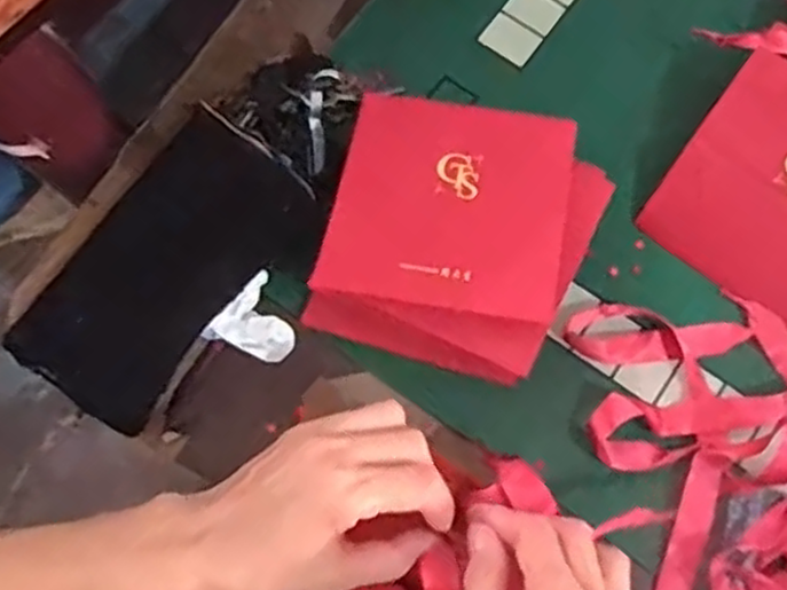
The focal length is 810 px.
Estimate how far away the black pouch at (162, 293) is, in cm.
51.0
